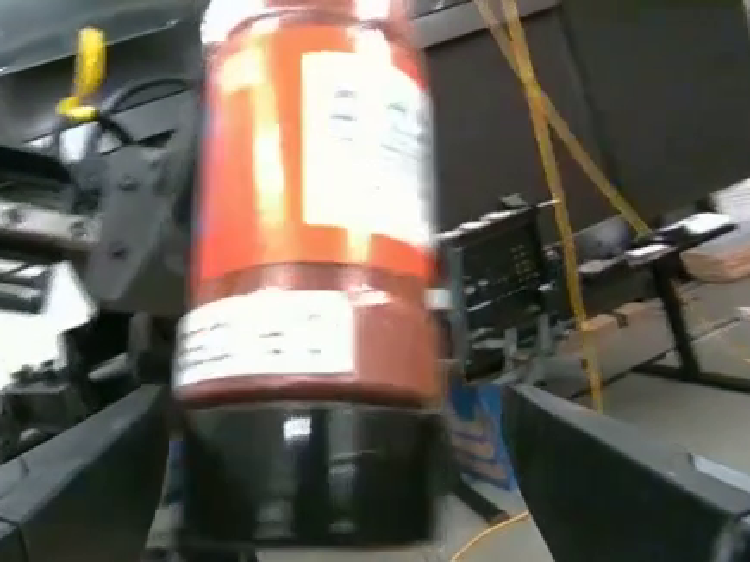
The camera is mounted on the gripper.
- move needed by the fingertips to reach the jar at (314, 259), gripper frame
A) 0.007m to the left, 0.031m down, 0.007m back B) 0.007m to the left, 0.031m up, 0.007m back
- B
